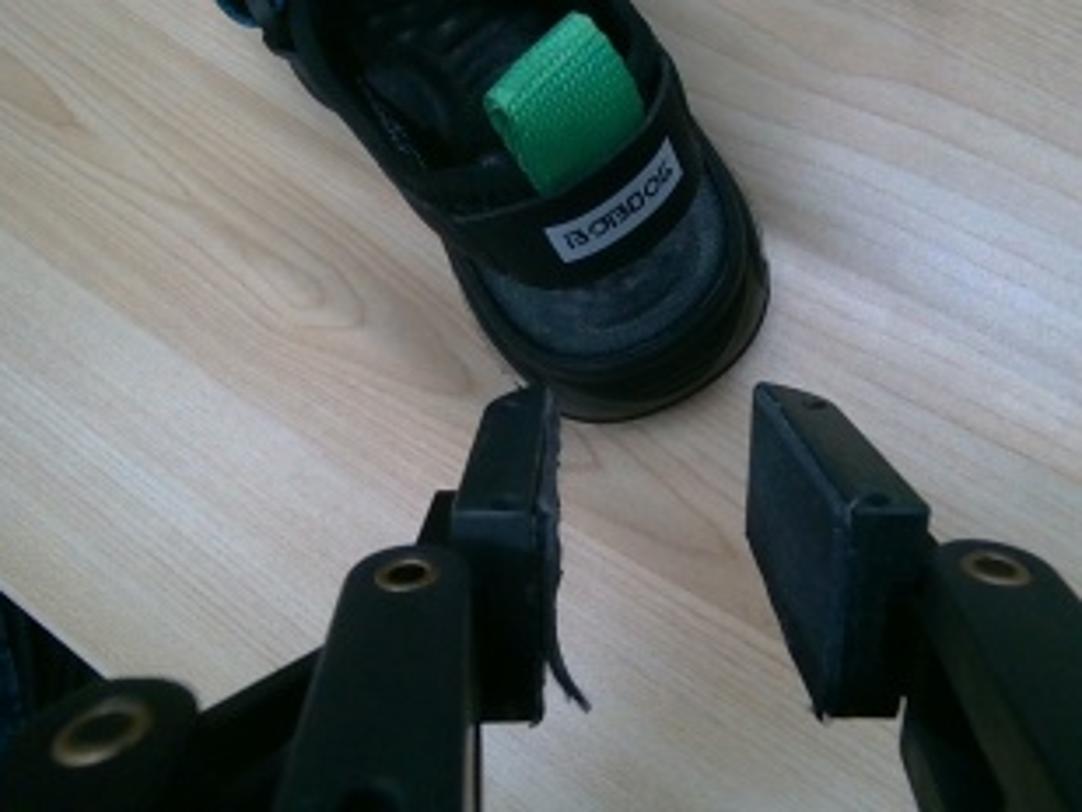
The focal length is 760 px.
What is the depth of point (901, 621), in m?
0.074
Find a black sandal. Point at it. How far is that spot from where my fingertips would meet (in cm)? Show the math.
Where the fingertips would meet: pixel (650, 436), depth ≈ 11.2 cm
Black sandal: pixel (516, 113), depth ≈ 10.5 cm
Forward = object depth − fingertip depth = 10.5 − 11.2 = -0.7 cm
Right of the fingertips ≈ -1.9 cm
Down from the fingertips ≈ -4.5 cm
Straight-line distance = √(forward² + right² + down²) = √((-0.7)² + (-1.9)² + (-4.5)²) = 4.9 cm
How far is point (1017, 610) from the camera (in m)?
0.064
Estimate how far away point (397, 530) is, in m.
0.199
